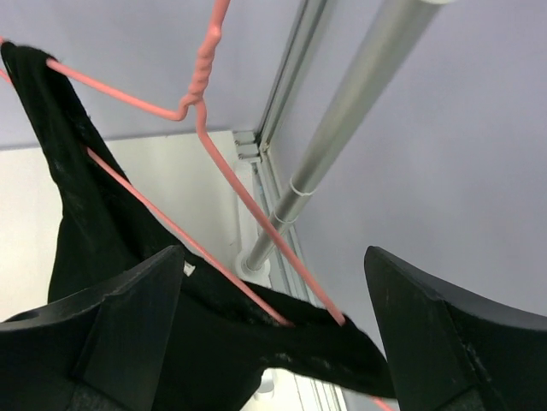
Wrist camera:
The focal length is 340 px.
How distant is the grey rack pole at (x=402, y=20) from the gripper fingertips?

4.2 in

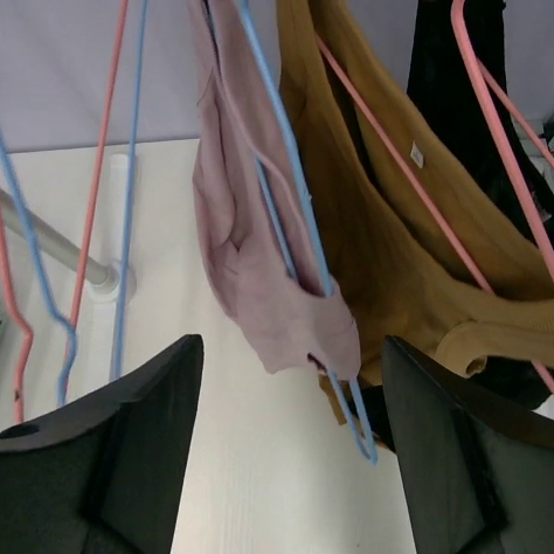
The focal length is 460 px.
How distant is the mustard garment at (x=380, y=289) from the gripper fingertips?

12.3 in

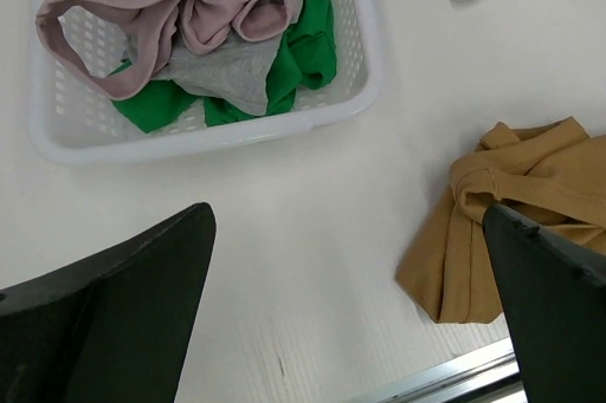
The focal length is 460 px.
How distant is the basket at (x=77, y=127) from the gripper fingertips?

12.2 in

